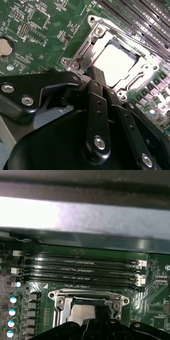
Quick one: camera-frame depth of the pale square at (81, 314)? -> 17.0 cm.
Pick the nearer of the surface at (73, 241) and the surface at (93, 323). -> The surface at (93, 323).
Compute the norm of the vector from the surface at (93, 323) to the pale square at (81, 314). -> 6.6 cm.
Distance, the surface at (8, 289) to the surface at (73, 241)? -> 10.5 cm.
